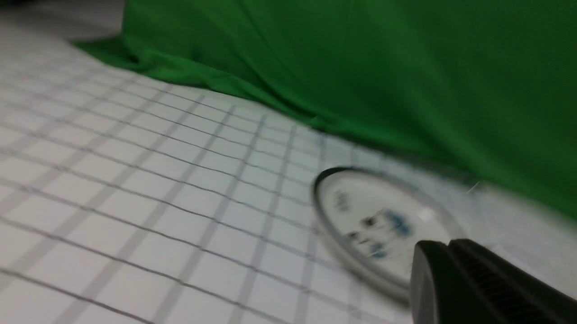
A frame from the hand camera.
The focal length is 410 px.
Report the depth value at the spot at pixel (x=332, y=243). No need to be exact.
Around 37 centimeters.
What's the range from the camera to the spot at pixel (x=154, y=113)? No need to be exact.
Its depth is about 51 centimeters.
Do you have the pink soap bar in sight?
No
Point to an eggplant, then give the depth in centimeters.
This photo doesn't show any eggplant.
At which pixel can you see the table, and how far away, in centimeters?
(x=135, y=180), 38 centimeters
